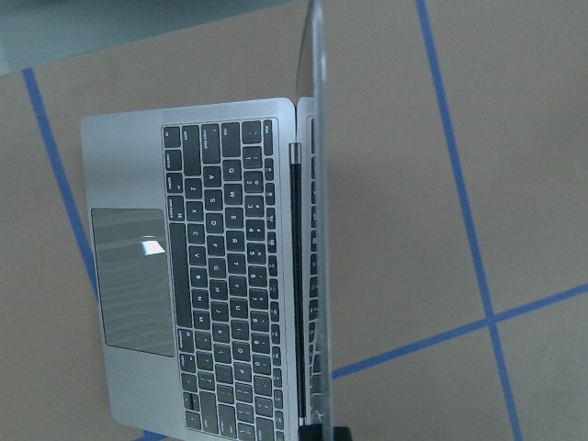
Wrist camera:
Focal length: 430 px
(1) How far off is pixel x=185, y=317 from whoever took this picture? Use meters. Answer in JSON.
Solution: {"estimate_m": 0.376}
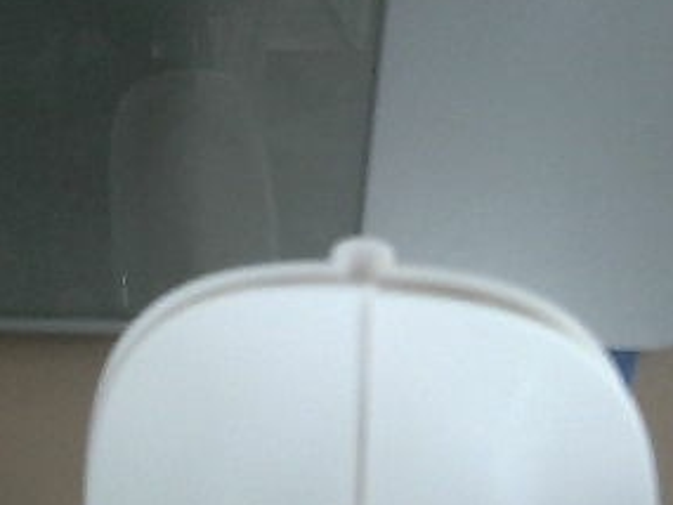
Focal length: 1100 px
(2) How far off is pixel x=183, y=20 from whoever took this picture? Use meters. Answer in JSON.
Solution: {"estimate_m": 0.225}
